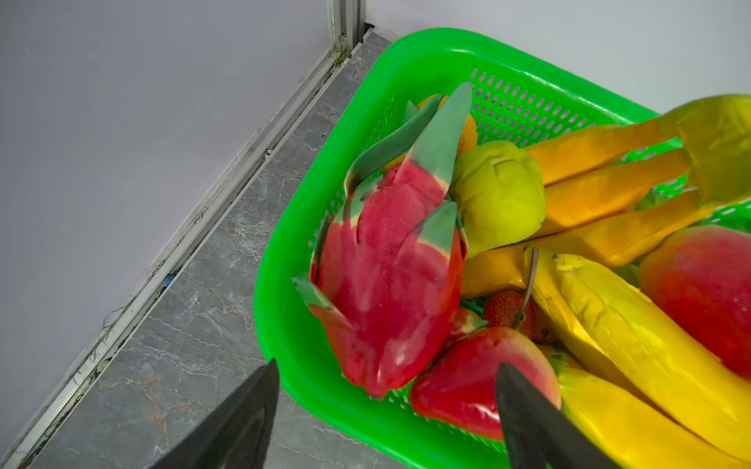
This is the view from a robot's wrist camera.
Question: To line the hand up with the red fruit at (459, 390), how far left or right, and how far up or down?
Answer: 4.0 centimetres right, 3.6 centimetres down

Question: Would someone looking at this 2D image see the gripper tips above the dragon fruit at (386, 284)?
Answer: no

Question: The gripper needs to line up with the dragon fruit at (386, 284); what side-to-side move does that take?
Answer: 0.5 centimetres right

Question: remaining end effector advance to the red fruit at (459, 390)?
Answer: approx. 2.1 centimetres

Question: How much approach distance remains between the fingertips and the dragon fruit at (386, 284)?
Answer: approx. 4.2 centimetres

